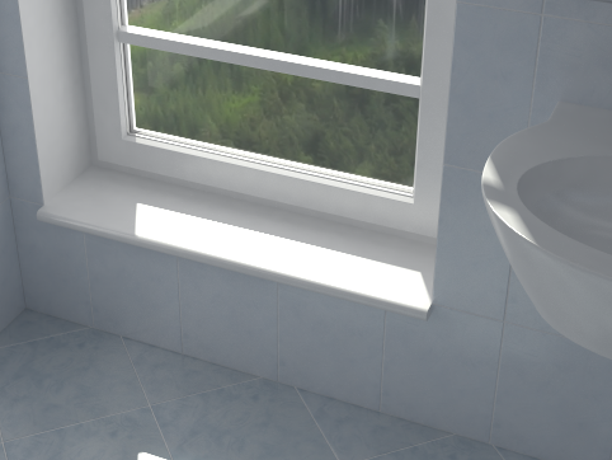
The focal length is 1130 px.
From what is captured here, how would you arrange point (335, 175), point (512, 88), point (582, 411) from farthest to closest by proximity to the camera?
point (335, 175) > point (582, 411) > point (512, 88)

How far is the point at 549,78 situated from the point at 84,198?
1206 mm

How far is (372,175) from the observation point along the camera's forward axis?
2.51m

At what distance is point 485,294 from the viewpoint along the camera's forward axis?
2294 millimetres

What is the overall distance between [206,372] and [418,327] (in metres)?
0.56

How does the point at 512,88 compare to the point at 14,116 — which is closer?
the point at 512,88

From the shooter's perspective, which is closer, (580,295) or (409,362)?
(580,295)

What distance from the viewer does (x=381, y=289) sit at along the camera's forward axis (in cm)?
240

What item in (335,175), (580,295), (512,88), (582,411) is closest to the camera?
(580,295)

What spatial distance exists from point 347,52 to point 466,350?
675 millimetres

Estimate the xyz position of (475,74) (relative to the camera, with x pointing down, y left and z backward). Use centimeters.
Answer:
(-28, -31, -206)

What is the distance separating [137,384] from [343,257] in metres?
0.58

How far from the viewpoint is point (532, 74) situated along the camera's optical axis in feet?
6.60

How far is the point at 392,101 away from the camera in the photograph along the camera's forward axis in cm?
240

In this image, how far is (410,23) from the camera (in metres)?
2.29

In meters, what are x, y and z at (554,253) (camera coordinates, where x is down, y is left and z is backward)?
(0.03, -0.35, -1.61)

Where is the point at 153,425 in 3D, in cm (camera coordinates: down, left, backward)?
(43, 34, -253)

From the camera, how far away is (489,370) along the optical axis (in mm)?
2389

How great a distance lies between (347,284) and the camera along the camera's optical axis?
7.93ft

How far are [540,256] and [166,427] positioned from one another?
1174mm

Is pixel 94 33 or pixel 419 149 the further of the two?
pixel 94 33

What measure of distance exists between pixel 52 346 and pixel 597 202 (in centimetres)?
145

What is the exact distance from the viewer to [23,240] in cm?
276
